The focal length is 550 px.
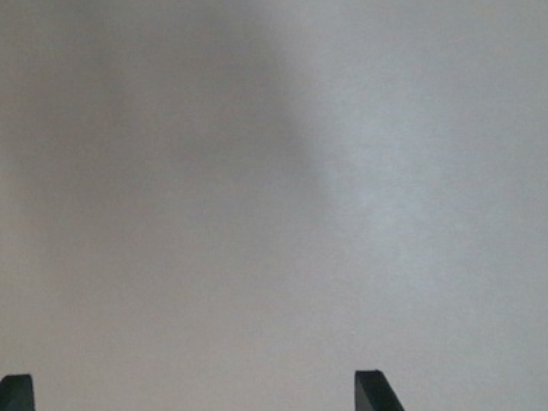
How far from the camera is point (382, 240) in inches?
19.44

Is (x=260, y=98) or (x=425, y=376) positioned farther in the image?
(x=425, y=376)

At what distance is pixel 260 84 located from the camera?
0.478 metres

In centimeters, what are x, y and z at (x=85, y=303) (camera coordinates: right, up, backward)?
(-18.6, -9.6, -52.4)

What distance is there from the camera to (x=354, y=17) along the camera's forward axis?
1.519ft

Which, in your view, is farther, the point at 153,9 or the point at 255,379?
the point at 255,379

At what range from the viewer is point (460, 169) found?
0.479m

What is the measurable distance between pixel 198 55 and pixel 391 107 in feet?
0.573

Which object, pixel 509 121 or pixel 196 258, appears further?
pixel 196 258

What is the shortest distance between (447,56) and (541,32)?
0.076 m

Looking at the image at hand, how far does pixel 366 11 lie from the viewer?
0.462m

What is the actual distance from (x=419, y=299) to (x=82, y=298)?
318 mm

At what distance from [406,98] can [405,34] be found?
0.054m

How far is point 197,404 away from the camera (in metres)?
0.533

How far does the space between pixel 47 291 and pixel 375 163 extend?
33.8cm

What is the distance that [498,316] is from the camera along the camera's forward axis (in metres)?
0.498

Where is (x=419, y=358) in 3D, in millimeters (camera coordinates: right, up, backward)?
(131, -139, -510)

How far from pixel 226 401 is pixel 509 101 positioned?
14.72 inches

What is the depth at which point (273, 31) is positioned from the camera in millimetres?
469

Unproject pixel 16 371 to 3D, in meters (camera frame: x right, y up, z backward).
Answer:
(-0.263, -0.169, -0.541)

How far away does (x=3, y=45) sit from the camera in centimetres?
48.6
